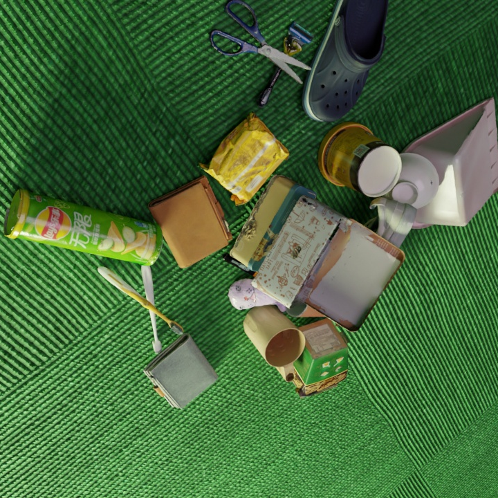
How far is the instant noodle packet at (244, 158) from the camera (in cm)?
104.4
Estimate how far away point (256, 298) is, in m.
1.147
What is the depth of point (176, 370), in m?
1.147
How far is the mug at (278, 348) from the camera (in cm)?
120.3
